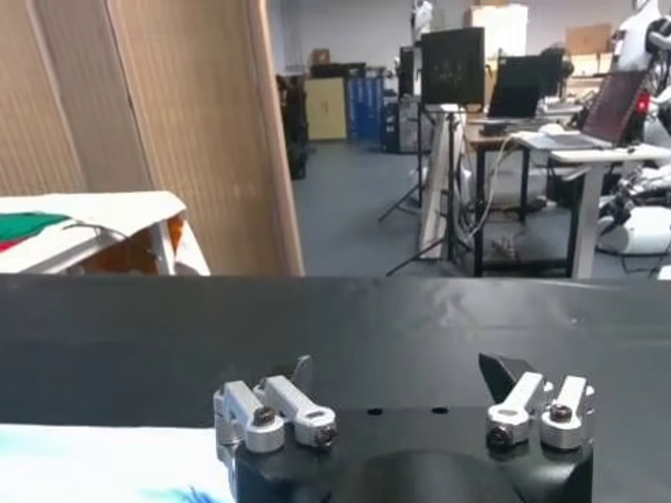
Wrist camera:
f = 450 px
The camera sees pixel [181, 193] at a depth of 1.984 meters.
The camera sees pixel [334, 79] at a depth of 6.723 meters.
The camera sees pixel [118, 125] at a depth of 1.923 meters.
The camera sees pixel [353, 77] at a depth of 6.734 meters.
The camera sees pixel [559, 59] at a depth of 3.612 meters.
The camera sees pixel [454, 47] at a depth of 1.996 meters.
